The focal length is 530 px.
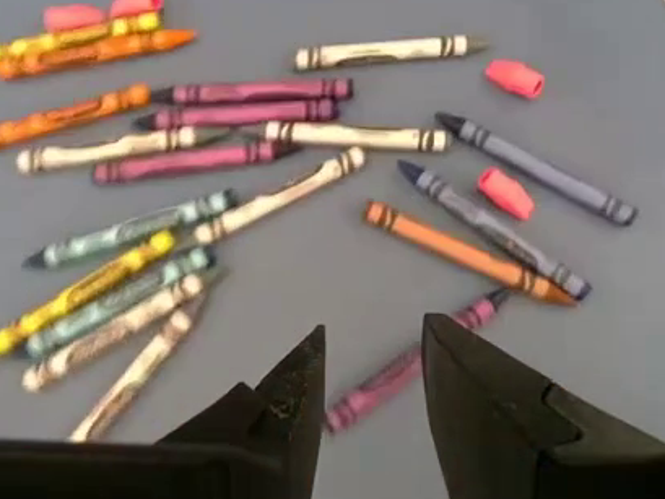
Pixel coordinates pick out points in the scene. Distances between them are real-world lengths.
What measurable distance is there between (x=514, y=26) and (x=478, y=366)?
0.216 m

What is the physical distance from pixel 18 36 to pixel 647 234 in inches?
11.79

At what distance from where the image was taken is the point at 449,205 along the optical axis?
0.725 feet

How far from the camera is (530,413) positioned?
6.7 cm

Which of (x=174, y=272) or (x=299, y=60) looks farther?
(x=299, y=60)

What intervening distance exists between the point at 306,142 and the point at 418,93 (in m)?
0.057

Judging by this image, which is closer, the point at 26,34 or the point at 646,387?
the point at 646,387

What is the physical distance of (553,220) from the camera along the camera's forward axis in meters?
0.225

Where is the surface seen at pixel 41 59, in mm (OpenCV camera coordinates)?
(-135, -88, 237)

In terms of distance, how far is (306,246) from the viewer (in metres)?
0.221

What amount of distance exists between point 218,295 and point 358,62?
0.122 meters

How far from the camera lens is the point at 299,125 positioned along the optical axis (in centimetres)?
22.8

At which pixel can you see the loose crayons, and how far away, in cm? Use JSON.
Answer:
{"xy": [213, 161], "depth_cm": 22.4}

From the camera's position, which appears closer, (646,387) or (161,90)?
(646,387)

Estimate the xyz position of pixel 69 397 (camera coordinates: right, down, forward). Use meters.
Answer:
(-0.105, 0.059, 0.204)

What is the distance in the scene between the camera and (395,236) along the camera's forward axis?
22.2 centimetres

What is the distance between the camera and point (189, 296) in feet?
0.693

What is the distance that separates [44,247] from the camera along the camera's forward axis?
0.718 feet
